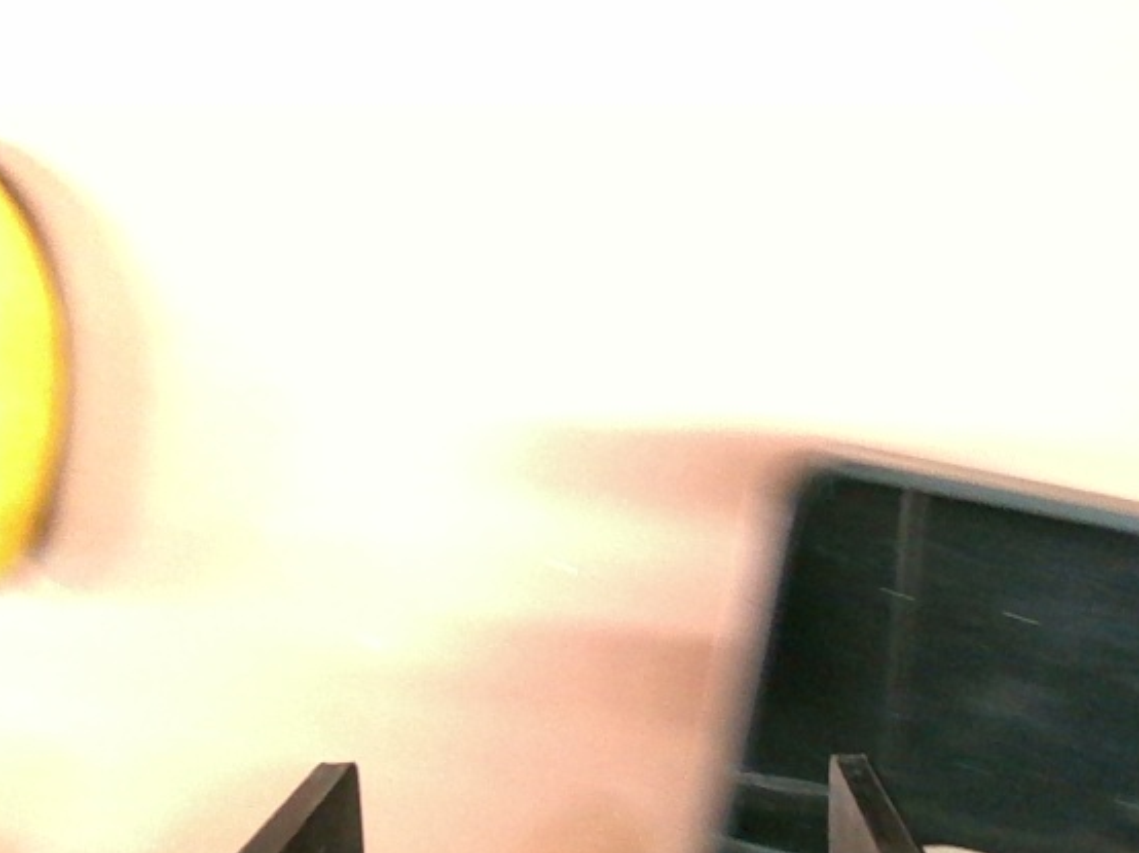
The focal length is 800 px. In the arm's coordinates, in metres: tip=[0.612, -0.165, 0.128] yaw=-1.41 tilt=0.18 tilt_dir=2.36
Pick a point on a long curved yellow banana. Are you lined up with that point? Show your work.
Long curved yellow banana: pixel (23, 311)
Spot straight below the gripper: (675, 571)
Gap right in the picture ≈ -0.243 m
Gap up in the picture ≈ 0.100 m
Picture right, in the arm's axes = (cos(yaw), sin(yaw)) = (cos(-1.41), sin(-1.41)) = (0.160, -0.987)
Picture up, in the arm's axes = (-sin(yaw), cos(yaw)) = (0.987, 0.160)
Move = gap right × picture right + gap up × picture up = -0.243 × (0.160, -0.987) + 0.100 × (0.987, 0.160) = (0.060, 0.256) m
Goal = tip + move = (0.612, -0.165) + (0.060, 0.256) = (0.672, 0.091) m
Distance to move = √(0.060² + 0.256²) = 0.263 m
Lined up (within 0.02 m)? 0.263 ≥ 0.02, so no
